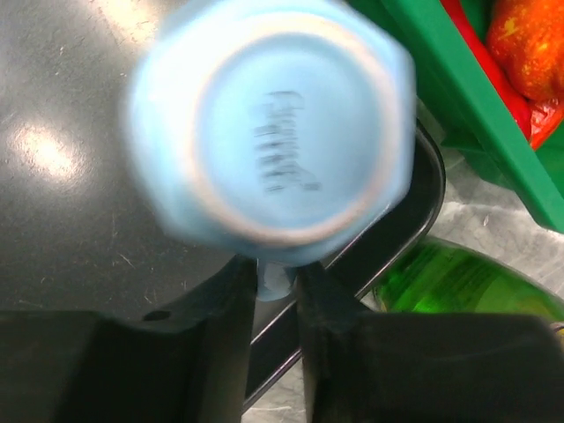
The picture puts pixel (x=226, y=140) at a depth of 3.1 inches.
Looking through the camera, pixel (x=501, y=286) is about 5.9 inches away.
From the look of it, pixel (x=510, y=80) is 6.4 inches from the camera.
The front-to-back separation from pixel (x=322, y=315) back to pixel (x=530, y=195) is 3.1 inches.
